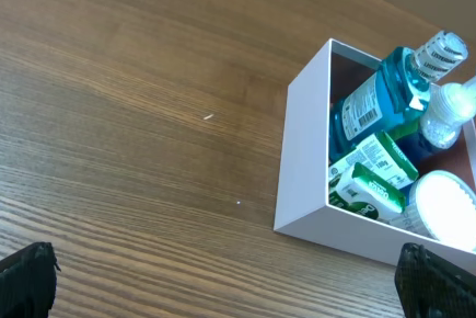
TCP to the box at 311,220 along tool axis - 17.5 centimetres.
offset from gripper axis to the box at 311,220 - Right: 7.4 centimetres; down: 13.2 centimetres.
